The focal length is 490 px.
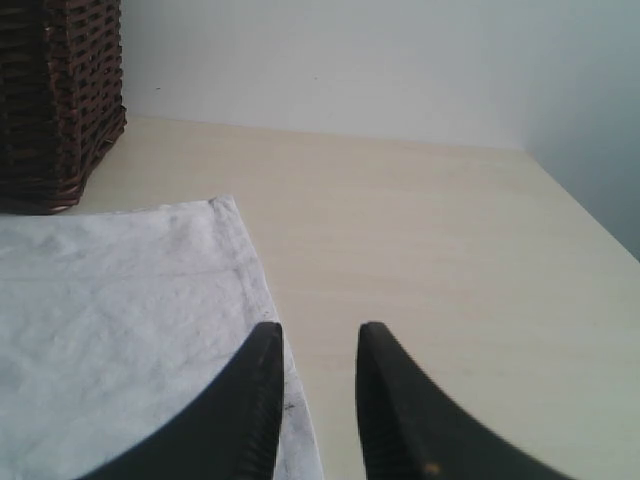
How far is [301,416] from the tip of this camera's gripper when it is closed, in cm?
21.1

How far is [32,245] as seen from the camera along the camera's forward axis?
0.401 m

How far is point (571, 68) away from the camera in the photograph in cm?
66.8

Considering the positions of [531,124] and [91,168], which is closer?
[91,168]

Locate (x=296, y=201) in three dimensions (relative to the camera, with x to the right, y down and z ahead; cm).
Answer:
(-2.4, -2.2, 53.6)

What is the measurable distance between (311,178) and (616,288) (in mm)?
336

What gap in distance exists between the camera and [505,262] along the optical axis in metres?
0.494

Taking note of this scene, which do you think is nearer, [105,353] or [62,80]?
[105,353]

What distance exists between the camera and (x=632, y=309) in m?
0.458

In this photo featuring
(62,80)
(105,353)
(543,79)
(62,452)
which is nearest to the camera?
(62,452)

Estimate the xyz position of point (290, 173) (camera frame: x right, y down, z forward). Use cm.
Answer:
(-3.4, -5.8, 59.1)

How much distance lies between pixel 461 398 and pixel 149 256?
268mm

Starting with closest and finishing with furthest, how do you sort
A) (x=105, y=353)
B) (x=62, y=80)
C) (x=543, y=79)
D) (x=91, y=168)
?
(x=105, y=353) → (x=62, y=80) → (x=91, y=168) → (x=543, y=79)

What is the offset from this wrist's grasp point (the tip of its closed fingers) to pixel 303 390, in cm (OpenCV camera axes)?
(-0.9, 8.0, 20.7)

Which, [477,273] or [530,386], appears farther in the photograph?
[477,273]

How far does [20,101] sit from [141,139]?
206 millimetres

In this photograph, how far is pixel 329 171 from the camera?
0.611 meters

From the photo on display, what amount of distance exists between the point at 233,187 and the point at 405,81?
0.286 meters

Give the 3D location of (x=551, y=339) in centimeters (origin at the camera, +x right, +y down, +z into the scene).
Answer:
(19.1, 9.6, 40.7)

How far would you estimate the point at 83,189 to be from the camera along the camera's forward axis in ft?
1.577

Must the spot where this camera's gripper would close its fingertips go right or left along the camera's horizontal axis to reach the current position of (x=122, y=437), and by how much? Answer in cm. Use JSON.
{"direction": "left", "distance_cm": 11.0}

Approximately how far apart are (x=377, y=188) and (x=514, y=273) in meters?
0.186

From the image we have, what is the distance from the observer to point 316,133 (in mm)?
703

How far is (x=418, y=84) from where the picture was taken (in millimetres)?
669

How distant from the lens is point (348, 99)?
0.676 metres

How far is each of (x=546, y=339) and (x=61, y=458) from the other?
0.354 meters

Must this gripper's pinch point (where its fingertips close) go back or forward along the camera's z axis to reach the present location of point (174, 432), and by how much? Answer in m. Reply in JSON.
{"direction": "back", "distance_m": 0.049}
